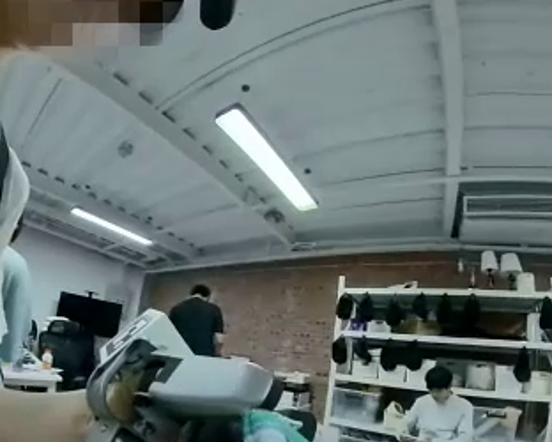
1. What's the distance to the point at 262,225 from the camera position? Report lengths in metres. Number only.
3.807
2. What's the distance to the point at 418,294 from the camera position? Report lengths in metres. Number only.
2.191
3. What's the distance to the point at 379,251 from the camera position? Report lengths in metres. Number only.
3.229
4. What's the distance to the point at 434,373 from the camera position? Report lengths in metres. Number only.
1.510
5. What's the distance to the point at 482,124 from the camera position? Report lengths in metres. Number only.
1.837
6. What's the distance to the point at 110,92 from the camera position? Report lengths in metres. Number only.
1.831
